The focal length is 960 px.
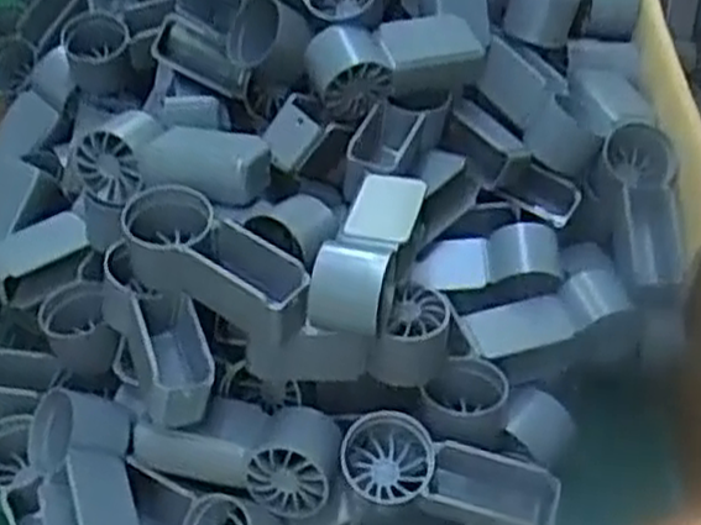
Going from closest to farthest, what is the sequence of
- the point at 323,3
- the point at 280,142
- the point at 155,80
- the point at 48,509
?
the point at 48,509
the point at 280,142
the point at 323,3
the point at 155,80

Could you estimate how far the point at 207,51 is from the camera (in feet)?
1.790

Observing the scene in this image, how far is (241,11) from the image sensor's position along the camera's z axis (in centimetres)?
53.4

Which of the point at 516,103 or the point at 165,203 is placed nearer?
the point at 165,203

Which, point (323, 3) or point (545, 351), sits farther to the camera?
point (323, 3)

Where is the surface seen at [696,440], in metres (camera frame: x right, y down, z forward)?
(0.211, 0.108, 0.588)

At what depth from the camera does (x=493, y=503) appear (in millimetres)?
444

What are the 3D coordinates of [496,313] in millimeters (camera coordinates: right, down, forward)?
(73, 25, 482)

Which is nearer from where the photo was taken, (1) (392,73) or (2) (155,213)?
(2) (155,213)

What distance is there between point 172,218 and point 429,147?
14.7cm

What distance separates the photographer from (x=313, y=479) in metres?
0.415

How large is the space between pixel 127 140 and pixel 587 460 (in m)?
0.314

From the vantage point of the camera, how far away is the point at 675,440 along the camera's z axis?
58.2 cm

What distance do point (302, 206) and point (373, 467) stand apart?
0.125 m

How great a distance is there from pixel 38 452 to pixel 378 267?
0.183 meters

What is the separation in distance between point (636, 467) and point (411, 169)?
0.231 meters

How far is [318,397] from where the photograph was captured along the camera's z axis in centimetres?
45.6

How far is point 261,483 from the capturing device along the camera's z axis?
424mm

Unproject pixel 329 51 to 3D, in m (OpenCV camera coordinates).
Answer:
(-0.011, -0.113, 0.510)

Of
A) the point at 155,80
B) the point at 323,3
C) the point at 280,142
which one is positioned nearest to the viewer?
the point at 280,142

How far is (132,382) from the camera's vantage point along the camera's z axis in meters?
0.459

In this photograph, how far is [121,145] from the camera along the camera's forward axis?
1.505ft

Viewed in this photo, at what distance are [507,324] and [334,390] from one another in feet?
0.305
